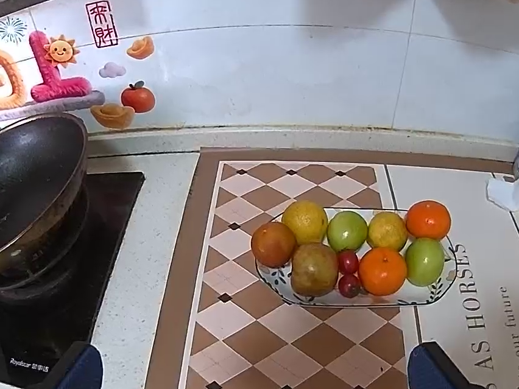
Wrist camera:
Seen from the camera, does reaching the brown fruit located at <272, 243> from its left put the hand between the orange located at <380, 268> and the brown fruit located at <272, 243>?
No.

After exchanging the two side halves of this picture, would the right half contain the orange located at <380, 268>?
No.

